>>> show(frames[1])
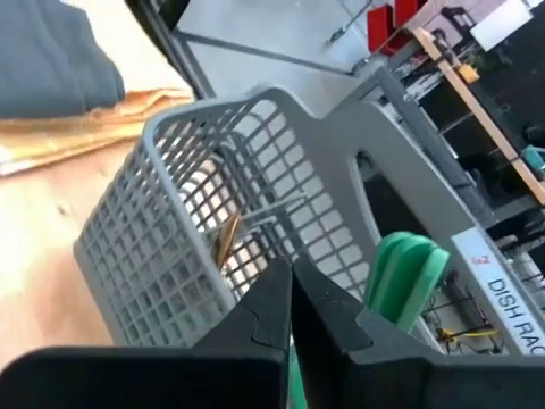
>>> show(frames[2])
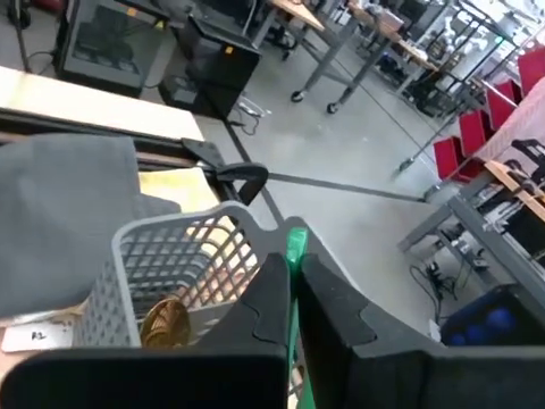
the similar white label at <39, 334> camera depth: 28.2 cm
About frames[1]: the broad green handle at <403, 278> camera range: 14.0 cm
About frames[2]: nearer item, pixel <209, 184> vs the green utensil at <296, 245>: The green utensil at <296, 245>
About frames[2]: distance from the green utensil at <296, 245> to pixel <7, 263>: 28.7 cm
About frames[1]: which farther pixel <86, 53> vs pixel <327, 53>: Pixel <327, 53>
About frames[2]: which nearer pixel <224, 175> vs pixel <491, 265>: Pixel <224, 175>
